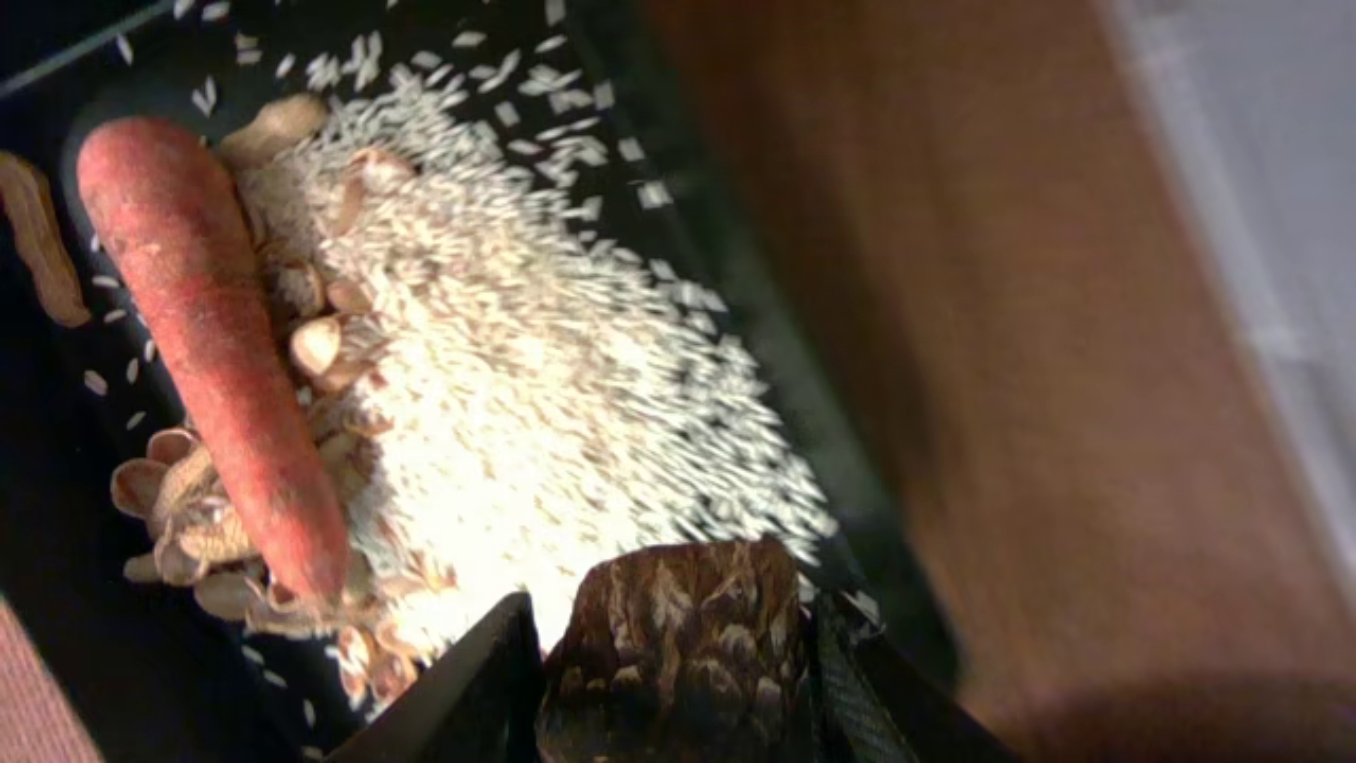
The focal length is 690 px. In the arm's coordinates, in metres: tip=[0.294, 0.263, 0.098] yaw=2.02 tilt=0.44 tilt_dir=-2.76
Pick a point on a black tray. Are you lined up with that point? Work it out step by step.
Black tray: pixel (138, 653)
Spot straight below the gripper: (674, 626)
Error right in the image ≈ -0.134 m
Error up in the image ≈ -0.038 m
Image right, in the arm's axes = (cos(yaw), sin(yaw)) = (cos(2.02), sin(2.02)) = (-0.434, 0.901)
Image up, in the arm's axes = (-sin(yaw), cos(yaw)) = (-0.901, -0.434)
Move = error right * image right + error up * image up = -0.134 * (-0.434, 0.901) + (-0.038) * (-0.901, -0.434) = (0.092, -0.104) m
Target = tip + move = (0.294, 0.263) + (0.092, -0.104) = (0.386, 0.159) m
Length of the move = sqrt(0.092^2 + (-0.104)^2) = 0.139 m
Lined up (within 0.02 m)? 0.139 >= 0.02, so no
